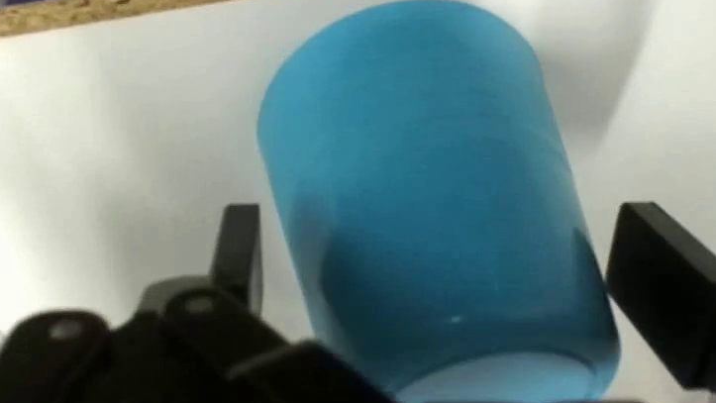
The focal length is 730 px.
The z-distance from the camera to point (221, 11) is 17 cm.
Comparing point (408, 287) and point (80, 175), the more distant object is point (80, 175).
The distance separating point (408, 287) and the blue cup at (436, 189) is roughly 2 cm.
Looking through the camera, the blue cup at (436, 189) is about 16 cm away.
